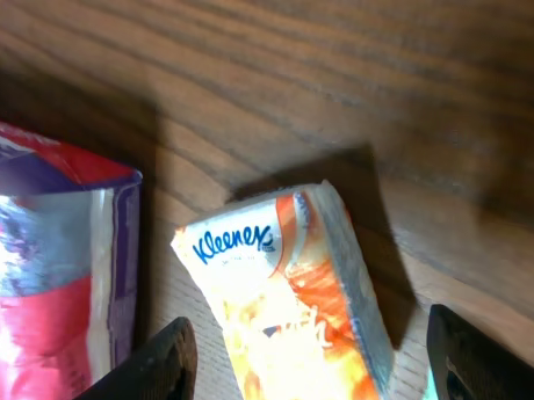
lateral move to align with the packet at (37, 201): Left 85 mm.
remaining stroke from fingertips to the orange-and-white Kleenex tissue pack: 23 mm.
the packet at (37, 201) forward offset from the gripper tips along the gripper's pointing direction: 38 mm.
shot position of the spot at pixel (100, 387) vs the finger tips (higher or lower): Lower.
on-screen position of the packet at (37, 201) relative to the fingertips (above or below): Above.
